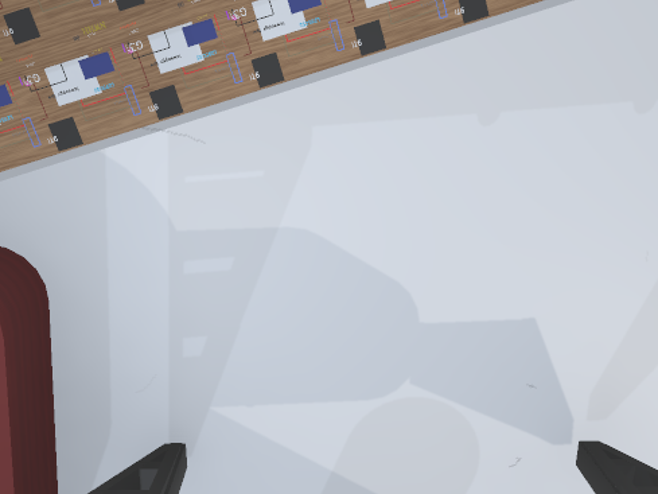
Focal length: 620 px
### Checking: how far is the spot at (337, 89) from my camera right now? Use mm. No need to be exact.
144

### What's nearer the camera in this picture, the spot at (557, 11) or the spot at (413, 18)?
spot at (557, 11)

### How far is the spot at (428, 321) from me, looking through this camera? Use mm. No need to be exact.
158

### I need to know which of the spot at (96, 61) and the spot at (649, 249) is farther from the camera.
spot at (96, 61)

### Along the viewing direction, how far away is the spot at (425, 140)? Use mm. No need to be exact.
147

